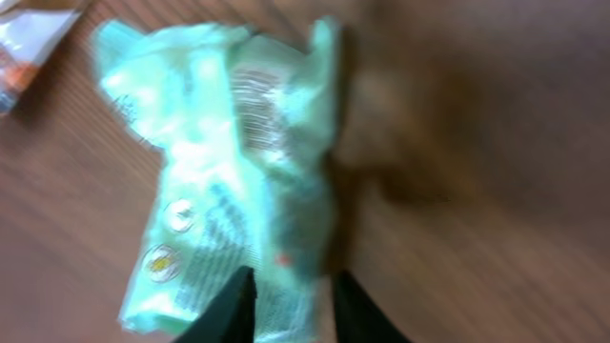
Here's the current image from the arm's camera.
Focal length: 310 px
1. Camera distance of the surface at (402, 170), in inches?
4.4 in
2. What is the direct line distance between the surface at (113, 128) and the surface at (579, 50), in inches?
6.9 in
3. Does the surface at (512, 293) lie beyond 2 in of the camera? Answer yes or no.
yes
4. How much distance separates the camera from the surface at (579, 50), in inches?
3.4 in
5. Taking depth into account, what's the distance between the surface at (512, 293) and the surface at (171, 27), in inches?
6.5 in
6. From where the camera is, is the surface at (342, 149) the more distant one compared to the surface at (113, 128)? Answer yes or no.
no
7. Report the depth value at the surface at (171, 27). Report lengths in inches.
4.7 in
